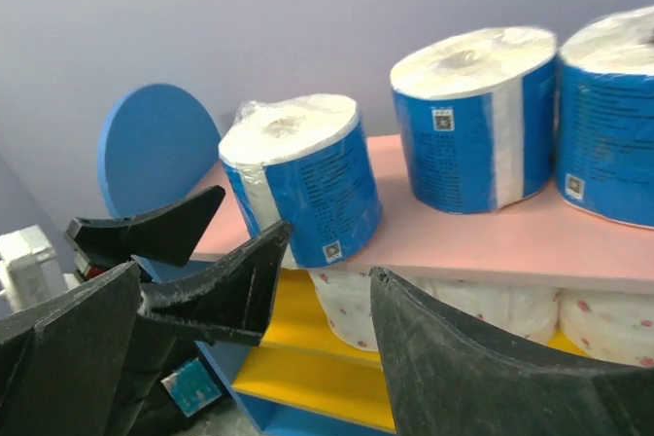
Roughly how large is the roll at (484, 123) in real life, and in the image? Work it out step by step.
Real span ≈ 13.7 cm
Opposite edges: (468, 34), (499, 207)
Apparent span = √((499 − 468)² + (207 − 34)²) = 176 px
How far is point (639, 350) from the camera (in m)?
0.304
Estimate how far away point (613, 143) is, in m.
0.244
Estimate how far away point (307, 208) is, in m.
0.294
